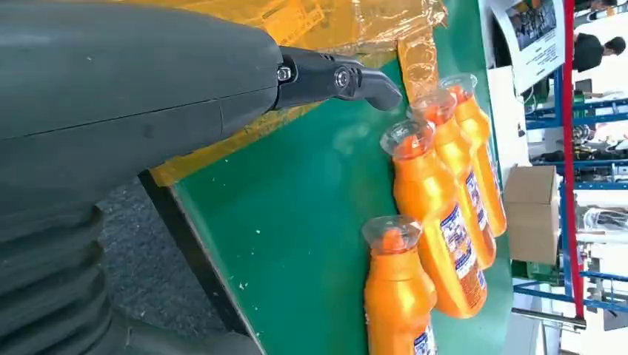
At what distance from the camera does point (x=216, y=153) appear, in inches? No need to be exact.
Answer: 8 in
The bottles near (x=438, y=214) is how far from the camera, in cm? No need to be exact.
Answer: 37 cm
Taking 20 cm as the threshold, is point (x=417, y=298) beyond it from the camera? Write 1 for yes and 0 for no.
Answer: 1
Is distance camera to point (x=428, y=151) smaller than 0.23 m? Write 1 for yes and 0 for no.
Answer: 0
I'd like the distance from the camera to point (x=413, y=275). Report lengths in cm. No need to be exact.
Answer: 33 cm
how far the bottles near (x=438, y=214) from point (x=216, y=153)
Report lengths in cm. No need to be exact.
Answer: 27 cm
